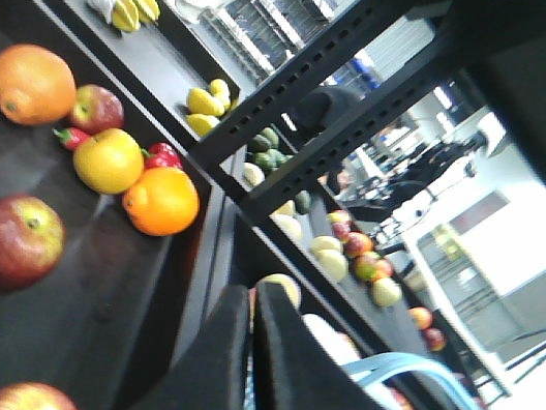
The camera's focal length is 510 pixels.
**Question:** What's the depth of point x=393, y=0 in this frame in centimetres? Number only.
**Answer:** 69.3

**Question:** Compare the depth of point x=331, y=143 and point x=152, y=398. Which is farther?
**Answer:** point x=331, y=143

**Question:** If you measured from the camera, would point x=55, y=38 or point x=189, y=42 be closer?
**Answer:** point x=55, y=38

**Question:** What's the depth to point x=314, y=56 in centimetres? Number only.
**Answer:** 76.9

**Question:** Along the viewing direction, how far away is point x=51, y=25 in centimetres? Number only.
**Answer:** 72.0

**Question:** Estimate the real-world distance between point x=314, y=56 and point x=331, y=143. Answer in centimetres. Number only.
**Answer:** 13.7

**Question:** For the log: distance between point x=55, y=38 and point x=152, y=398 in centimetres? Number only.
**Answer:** 76.8

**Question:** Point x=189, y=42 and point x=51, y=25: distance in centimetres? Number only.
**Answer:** 83.5

